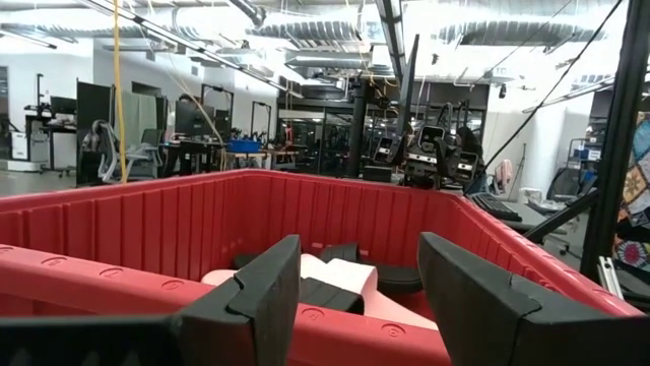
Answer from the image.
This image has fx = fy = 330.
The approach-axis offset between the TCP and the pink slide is 31.2cm.
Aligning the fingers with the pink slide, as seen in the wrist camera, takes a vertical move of 23.1cm down.
